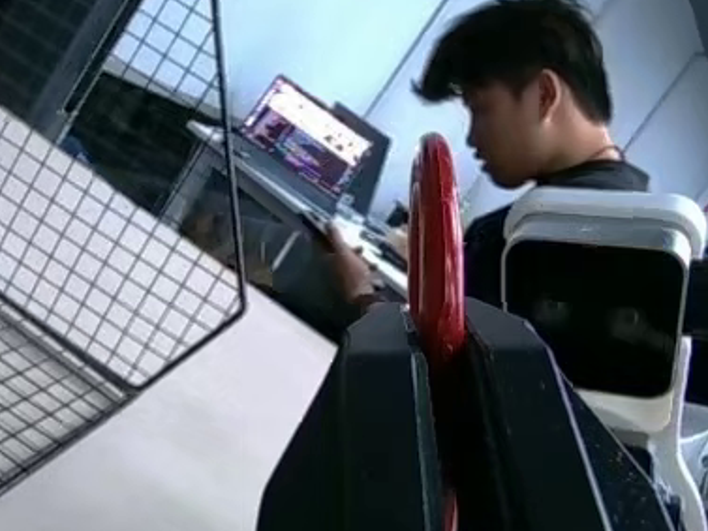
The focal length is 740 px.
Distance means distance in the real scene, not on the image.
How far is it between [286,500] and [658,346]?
0.125 metres

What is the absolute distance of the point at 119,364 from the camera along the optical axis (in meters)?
0.393

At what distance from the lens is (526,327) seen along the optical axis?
0.272 feet

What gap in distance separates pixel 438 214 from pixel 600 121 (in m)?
0.984

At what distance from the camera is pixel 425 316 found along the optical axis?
0.083 meters

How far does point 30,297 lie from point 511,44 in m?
0.753

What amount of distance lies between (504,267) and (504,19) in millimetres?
886

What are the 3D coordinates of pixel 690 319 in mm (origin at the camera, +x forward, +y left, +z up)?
(161, -73, -12)

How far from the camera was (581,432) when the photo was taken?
0.069 metres

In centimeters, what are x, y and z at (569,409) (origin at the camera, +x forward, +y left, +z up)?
(7.1, -2.1, -1.4)

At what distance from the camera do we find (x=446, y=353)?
8.2 cm

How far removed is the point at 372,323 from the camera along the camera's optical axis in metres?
0.084

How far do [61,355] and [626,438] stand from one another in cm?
28.6

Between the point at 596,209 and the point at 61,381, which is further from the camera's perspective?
the point at 61,381

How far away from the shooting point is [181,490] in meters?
0.323

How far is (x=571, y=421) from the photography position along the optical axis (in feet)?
0.227

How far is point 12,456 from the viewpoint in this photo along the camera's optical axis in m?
0.278

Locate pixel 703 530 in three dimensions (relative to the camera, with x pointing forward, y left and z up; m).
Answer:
(0.184, -0.088, -0.067)

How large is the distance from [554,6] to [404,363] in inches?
39.41
